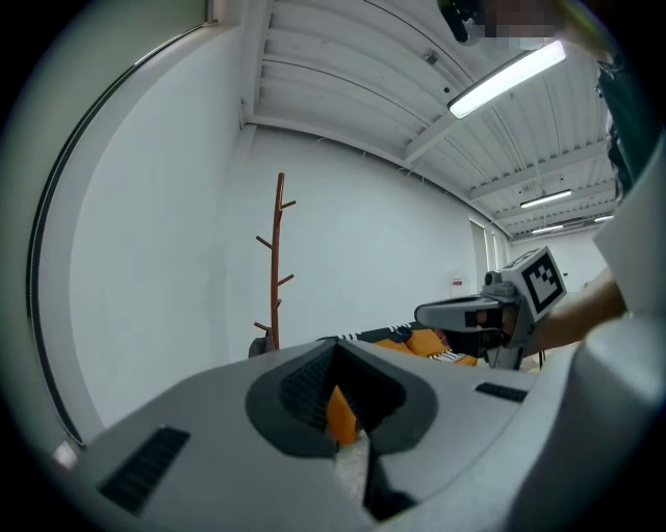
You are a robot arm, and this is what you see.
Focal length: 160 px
The distance between the lens and the surface at 213,351 is 90.1 centimetres.
The distance between the lens and the surface at 203,261 is 80.0 centimetres.
The distance between the lens and the surface at 204,175 is 68.6 centimetres.
